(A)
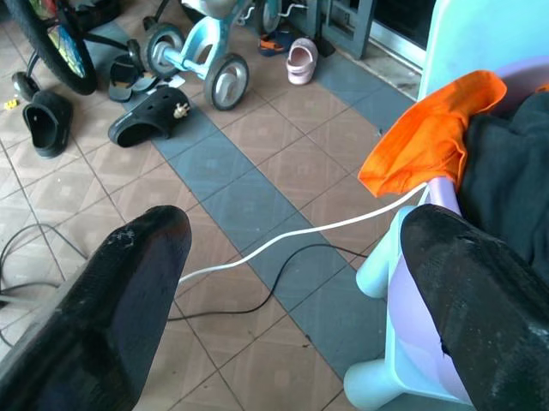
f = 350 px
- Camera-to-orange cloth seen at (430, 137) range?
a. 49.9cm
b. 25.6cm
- b. 25.6cm
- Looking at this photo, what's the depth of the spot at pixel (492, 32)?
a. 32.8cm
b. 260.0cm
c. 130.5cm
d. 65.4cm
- a. 32.8cm
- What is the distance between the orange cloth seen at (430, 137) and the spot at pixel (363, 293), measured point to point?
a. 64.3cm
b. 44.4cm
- a. 64.3cm
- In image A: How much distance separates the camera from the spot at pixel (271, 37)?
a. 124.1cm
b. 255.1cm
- a. 124.1cm
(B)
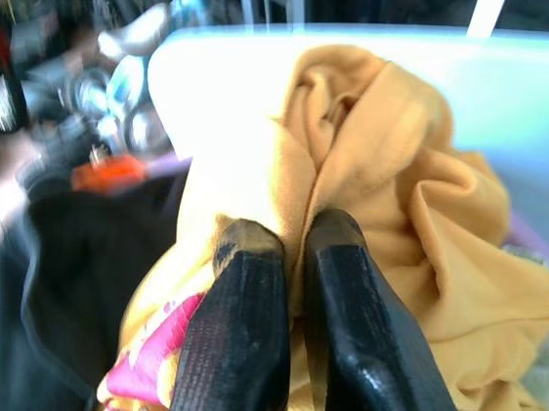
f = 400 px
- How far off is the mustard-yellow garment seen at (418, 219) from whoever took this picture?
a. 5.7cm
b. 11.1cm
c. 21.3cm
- b. 11.1cm
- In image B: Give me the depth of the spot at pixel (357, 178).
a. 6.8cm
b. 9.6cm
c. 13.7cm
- b. 9.6cm
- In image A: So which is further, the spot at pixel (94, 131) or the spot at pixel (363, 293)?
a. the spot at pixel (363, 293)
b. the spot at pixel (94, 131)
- b. the spot at pixel (94, 131)
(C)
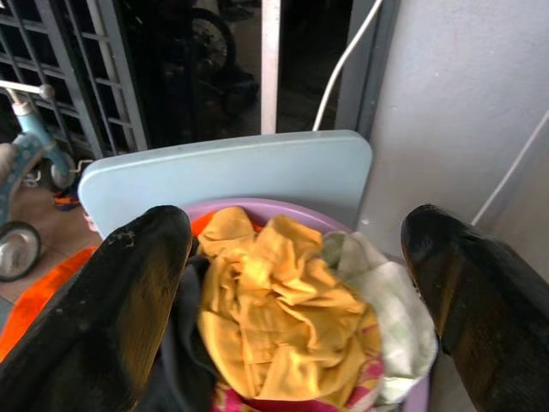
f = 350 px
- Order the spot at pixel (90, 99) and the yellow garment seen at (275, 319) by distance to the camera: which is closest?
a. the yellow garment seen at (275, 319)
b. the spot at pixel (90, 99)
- a. the yellow garment seen at (275, 319)
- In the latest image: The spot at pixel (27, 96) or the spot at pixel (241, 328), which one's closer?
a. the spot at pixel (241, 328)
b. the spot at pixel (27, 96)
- a. the spot at pixel (241, 328)
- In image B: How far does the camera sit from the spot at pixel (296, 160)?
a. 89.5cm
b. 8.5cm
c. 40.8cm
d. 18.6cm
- b. 8.5cm
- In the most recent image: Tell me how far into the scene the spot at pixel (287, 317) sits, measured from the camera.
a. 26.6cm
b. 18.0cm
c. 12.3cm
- a. 26.6cm
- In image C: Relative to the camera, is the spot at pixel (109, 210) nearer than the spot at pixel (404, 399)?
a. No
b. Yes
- a. No
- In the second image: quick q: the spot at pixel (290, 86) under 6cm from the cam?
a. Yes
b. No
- b. No
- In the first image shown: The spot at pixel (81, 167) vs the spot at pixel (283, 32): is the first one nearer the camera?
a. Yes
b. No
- a. Yes
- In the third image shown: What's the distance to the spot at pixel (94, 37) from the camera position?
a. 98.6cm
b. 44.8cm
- a. 98.6cm
